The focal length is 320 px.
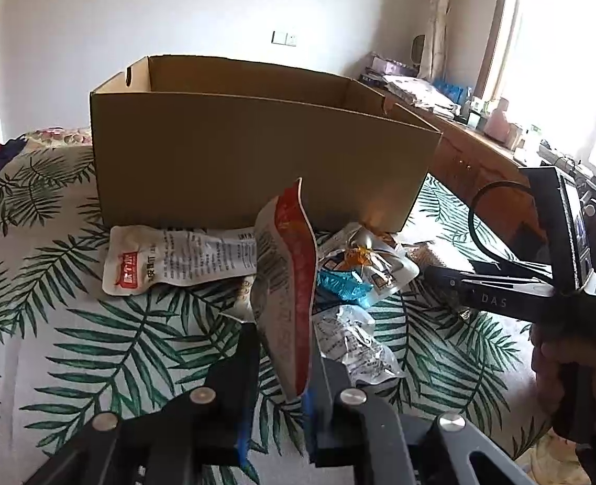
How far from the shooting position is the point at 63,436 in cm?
11.2

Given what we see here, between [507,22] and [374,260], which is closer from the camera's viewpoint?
[374,260]

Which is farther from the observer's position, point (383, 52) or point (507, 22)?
point (383, 52)

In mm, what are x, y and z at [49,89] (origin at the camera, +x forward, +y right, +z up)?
(1402, -1544, 983)

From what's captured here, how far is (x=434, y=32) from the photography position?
1619 mm

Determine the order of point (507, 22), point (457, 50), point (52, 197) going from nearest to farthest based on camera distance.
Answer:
1. point (52, 197)
2. point (507, 22)
3. point (457, 50)

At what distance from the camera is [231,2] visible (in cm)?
153.2

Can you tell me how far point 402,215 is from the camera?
332 mm

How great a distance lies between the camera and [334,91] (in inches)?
17.69

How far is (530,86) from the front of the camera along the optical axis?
53.18 inches

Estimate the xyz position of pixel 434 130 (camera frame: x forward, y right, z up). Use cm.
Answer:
(28.3, 13.5, 11.0)

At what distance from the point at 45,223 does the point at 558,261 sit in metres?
0.424

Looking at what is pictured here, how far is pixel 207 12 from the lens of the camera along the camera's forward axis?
1529 mm

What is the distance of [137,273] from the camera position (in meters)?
0.211

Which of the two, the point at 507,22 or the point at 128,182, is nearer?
the point at 128,182

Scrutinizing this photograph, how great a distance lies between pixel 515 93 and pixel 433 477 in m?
2.139

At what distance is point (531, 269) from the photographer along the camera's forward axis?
0.781ft

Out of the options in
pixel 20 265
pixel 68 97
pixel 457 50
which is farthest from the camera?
pixel 457 50

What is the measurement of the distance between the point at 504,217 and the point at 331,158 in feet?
4.150

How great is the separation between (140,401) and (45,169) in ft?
1.103

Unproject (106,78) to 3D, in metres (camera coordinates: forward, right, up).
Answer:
(1.543, -1.165, 1.027)

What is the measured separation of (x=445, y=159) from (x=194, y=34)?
1612mm

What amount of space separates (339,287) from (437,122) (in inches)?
62.98
